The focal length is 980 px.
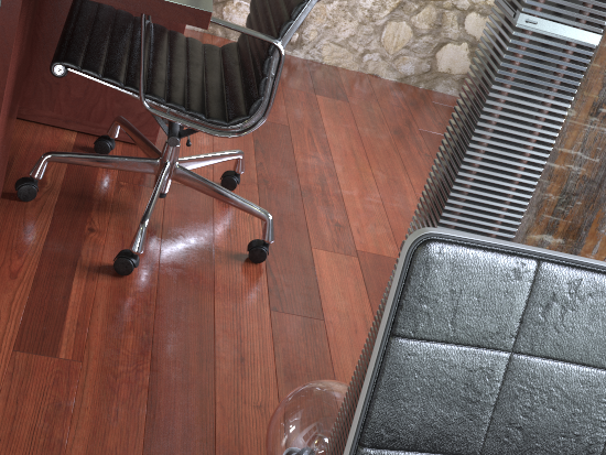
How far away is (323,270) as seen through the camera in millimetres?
2735

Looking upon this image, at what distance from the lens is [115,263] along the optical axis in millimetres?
2419

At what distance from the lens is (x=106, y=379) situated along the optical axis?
6.85ft

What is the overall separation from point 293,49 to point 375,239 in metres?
1.56

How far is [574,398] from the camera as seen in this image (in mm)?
1063

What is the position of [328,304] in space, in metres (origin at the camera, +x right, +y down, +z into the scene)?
(0.07, 0.20, 2.59)

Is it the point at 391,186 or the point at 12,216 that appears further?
the point at 391,186

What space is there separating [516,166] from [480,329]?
0.35 m

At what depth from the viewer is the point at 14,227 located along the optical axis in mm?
2482

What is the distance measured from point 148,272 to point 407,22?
2.23 meters

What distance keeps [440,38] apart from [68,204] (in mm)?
2224

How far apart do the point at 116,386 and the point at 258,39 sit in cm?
92

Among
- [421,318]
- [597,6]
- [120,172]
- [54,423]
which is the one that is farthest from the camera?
[120,172]

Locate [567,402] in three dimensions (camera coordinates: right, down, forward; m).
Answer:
(0.29, 0.19, 1.06)

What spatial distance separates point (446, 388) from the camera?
40.5 inches

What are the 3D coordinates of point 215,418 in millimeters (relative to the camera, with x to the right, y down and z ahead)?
(-181, 394, 2082)

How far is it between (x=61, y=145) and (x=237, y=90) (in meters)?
0.73

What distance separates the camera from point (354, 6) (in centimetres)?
422

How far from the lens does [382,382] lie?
3.31 ft

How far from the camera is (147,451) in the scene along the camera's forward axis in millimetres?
1943

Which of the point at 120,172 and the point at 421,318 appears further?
the point at 120,172

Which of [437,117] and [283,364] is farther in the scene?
[437,117]

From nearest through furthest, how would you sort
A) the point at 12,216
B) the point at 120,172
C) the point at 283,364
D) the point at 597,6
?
1. the point at 597,6
2. the point at 283,364
3. the point at 12,216
4. the point at 120,172
